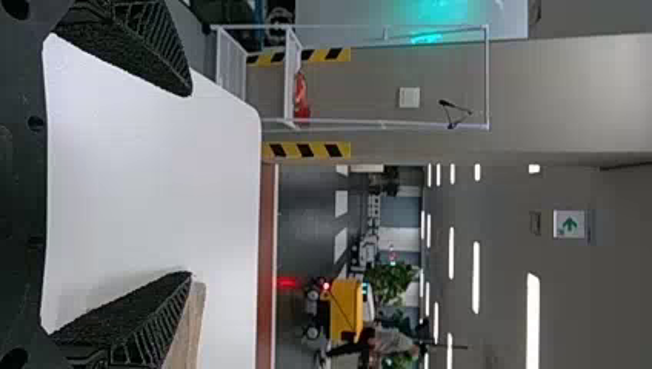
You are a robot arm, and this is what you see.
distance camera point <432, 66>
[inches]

about 81.7 in

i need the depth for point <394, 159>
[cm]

about 238.9 cm

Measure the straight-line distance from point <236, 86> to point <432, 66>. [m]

about 1.256 m

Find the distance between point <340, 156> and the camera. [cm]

about 218.5 cm

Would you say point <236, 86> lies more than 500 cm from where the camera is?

no

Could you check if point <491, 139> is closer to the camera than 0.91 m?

no

